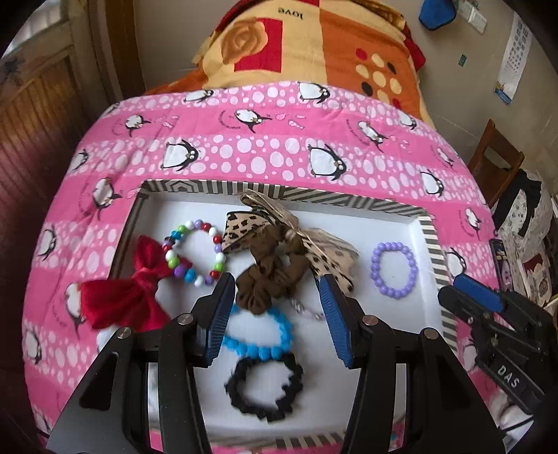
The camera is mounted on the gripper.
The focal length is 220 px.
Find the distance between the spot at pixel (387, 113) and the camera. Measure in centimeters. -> About 31.2 cm
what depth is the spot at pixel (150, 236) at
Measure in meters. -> About 0.197 m
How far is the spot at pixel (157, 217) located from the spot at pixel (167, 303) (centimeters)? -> About 9.4 cm
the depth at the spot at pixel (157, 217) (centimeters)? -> About 20.8 cm
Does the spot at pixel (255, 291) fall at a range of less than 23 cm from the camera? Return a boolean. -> True
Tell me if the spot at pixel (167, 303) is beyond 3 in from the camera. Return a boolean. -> True
